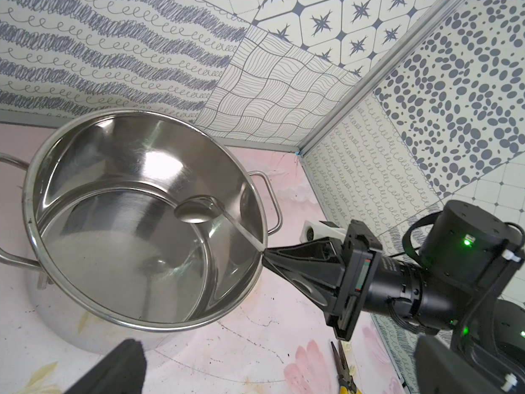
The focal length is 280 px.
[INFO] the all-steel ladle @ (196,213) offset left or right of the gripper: Left by 0.122 m.
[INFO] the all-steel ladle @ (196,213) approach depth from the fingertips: 0.302 m.
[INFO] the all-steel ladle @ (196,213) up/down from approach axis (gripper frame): Down by 0.128 m.
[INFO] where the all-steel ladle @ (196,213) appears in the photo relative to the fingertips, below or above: Above.
